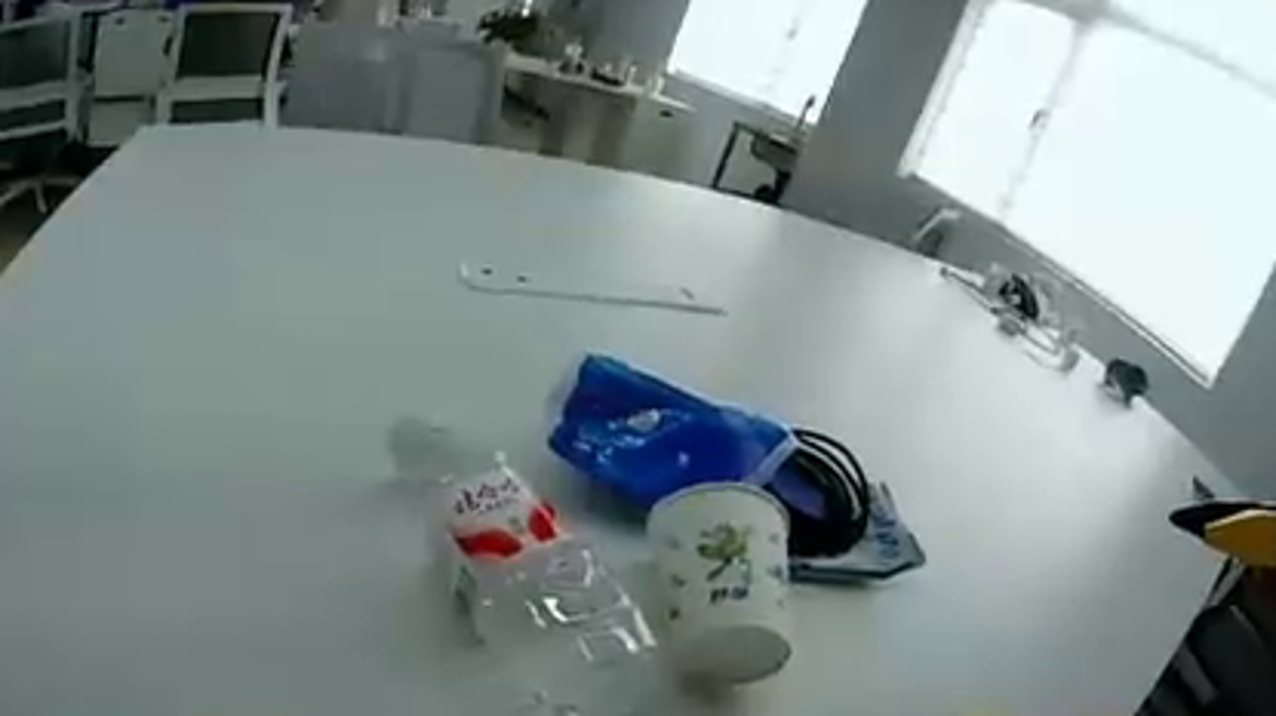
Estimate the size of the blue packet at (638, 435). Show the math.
Physical size ~ 12.2 cm
Endpoints: (560, 405), (760, 484)
Size in pixels = sqrt((760 - 560)**2 + (484 - 405)**2) = 215 px
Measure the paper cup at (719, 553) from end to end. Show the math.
Physical size ~ 9.5 cm
Endpoints: (716, 483), (725, 680)
Size in pixels = sqrt((725 - 716)**2 + (680 - 483)**2) = 197 px
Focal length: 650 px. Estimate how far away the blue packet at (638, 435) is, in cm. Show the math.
Depth = focal length * physical size / size in pixels = 650 * 12.2 / 215 = 36.9 cm
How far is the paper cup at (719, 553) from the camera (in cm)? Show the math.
Depth = focal length * physical size / size in pixels = 650 * 9.5 / 197 = 31.3 cm
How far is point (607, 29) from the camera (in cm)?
488.7
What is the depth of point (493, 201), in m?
0.781
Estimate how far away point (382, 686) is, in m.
0.238
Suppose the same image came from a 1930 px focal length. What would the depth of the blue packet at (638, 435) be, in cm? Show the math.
Depth = focal length * physical size / size in pixels = 1930 * 12.2 / 215 = 109.5 cm
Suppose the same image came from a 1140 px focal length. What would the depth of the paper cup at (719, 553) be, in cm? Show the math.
Depth = focal length * physical size / size in pixels = 1140 * 9.5 / 197 = 55.0 cm
